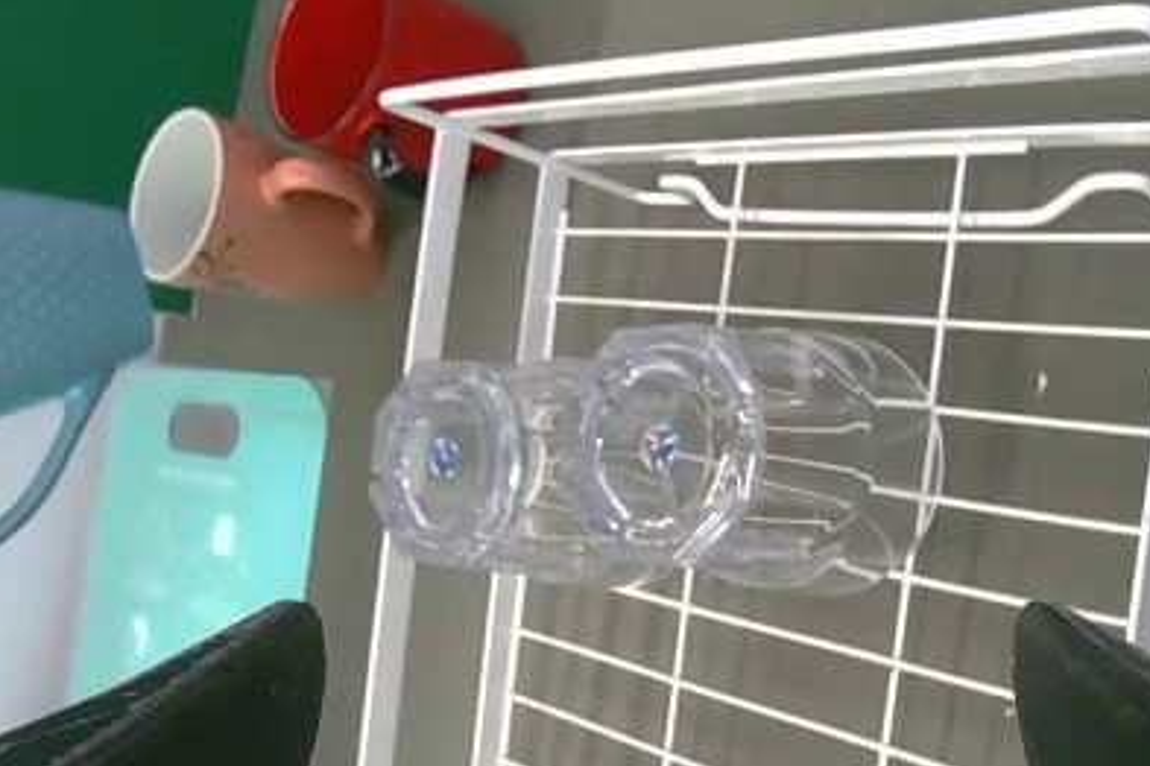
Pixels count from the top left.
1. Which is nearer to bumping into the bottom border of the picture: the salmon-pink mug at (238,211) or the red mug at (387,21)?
the salmon-pink mug
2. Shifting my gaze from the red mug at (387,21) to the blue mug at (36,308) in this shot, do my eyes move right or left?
left
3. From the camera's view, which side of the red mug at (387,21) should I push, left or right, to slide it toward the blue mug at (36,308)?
right
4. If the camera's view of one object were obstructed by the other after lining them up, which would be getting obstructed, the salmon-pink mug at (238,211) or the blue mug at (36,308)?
the salmon-pink mug
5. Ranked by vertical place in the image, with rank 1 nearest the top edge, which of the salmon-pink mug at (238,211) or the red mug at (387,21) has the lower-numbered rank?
the red mug
